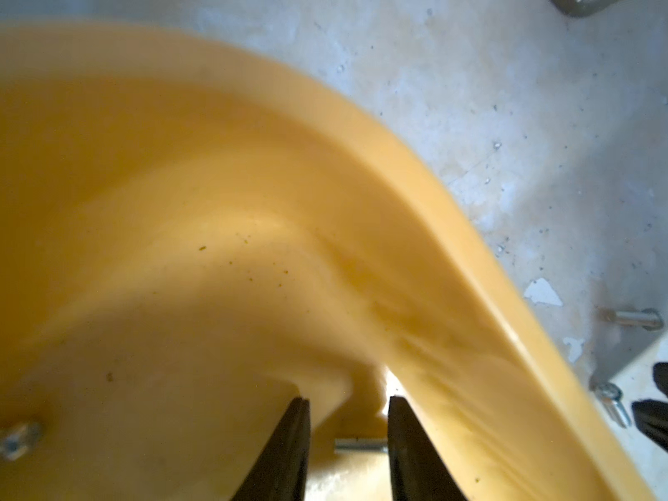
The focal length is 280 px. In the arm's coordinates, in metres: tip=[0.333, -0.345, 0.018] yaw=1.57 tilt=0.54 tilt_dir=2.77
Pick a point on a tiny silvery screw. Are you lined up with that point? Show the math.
Tiny silvery screw: pixel (607, 390)
Going straight down, the gripper lands at: (356, 404)
Offset right in the image ≈ 0.108 m
Offset up in the image ≈ -0.005 m, after correcting for the viewing angle (in raw pixels, the point is above the landing spot)
Image right, in the arm's axes = (cos(yaw), sin(yaw)) = (cos(1.57), sin(1.57)) = (0.001, 1.000)
Image up, in the arm's axes = (-sin(yaw), cos(yaw)) = (-1.000, 0.001)
Move = offset right × image right + offset up × image up = 0.108 × (0.001, 1.000) + (-0.005) × (-1.000, 0.001) = (0.005, 0.108) m
Target = tip + move = (0.333, -0.345) + (0.005, 0.108) = (0.338, -0.237) m
Distance to move = √(0.005² + 0.108²) = 0.108 m
Lined up (within 0.02 m)? 0.108 ≥ 0.02, so no
